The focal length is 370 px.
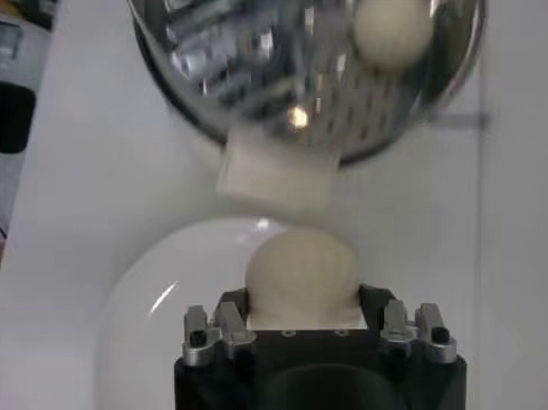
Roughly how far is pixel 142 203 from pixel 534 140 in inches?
19.42

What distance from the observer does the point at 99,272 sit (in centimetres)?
42.7

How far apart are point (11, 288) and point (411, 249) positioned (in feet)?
1.580

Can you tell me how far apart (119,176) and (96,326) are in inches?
6.87

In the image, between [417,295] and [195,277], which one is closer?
[195,277]

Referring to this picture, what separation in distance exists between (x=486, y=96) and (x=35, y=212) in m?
0.624

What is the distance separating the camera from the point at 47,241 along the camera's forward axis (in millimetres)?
424

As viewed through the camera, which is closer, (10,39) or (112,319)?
(112,319)

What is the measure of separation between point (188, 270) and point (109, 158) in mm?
164

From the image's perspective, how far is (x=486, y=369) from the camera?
475 mm

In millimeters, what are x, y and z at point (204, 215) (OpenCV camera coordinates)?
(-84, 13, 454)

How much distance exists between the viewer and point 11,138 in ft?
2.878

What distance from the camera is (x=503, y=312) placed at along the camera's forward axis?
0.462m

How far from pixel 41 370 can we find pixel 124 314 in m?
0.105

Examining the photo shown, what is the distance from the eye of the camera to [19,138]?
34.80 inches

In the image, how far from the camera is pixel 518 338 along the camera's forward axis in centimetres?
43.4

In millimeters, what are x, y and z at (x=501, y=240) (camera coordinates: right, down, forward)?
(310, 48, 483)

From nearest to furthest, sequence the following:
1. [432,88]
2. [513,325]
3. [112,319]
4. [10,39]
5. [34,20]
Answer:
[432,88], [112,319], [513,325], [10,39], [34,20]

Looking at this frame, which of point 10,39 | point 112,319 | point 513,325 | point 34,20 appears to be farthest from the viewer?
point 34,20

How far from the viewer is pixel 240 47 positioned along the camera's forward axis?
0.337 meters

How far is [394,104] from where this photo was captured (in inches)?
13.85

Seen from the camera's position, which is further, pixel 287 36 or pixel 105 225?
pixel 105 225

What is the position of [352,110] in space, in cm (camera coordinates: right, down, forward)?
(7.4, -8.9, 34.6)
